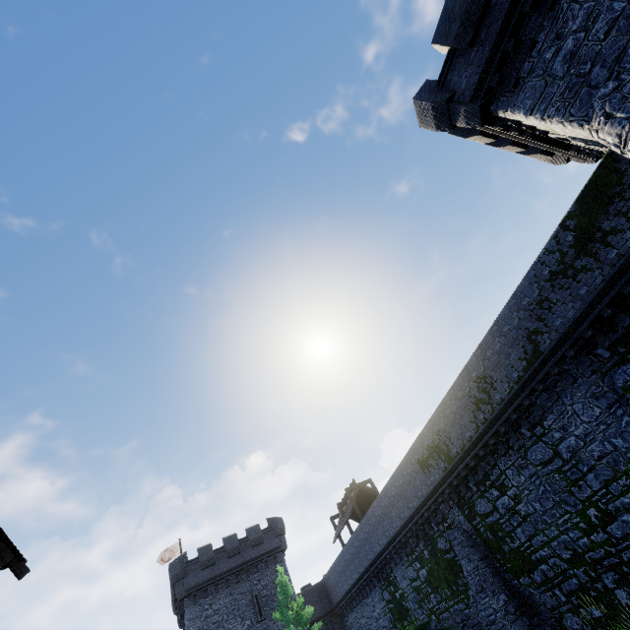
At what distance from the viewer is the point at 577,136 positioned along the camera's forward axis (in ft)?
38.6

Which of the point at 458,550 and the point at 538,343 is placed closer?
the point at 538,343

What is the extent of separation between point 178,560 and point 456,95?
4175 cm

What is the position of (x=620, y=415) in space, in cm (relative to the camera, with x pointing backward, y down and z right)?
(-1163, 373, 1129)

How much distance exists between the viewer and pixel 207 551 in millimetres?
31688

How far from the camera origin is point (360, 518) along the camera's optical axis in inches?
1112

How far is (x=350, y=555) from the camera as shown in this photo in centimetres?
2862

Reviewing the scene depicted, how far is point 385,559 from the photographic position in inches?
969

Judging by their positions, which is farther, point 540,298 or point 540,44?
point 540,298

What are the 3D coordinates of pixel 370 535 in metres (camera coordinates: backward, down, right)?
(-25.59, 17.88, 4.52)

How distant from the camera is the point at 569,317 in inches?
487

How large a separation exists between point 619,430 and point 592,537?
483 centimetres

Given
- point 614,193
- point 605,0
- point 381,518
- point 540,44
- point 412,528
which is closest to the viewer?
point 605,0

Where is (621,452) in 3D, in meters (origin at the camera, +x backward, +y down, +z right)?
(-11.70, 5.10, 11.38)

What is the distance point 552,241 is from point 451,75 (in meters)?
7.78

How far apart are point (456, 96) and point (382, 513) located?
26.4m

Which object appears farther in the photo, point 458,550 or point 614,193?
point 458,550

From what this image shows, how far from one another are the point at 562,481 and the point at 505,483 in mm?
2806

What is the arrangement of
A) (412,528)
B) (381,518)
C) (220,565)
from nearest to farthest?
(412,528), (381,518), (220,565)

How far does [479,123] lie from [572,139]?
3731 mm

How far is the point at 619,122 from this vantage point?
840 centimetres

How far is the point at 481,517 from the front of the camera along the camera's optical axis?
17062 mm

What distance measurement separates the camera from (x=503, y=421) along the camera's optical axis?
596 inches
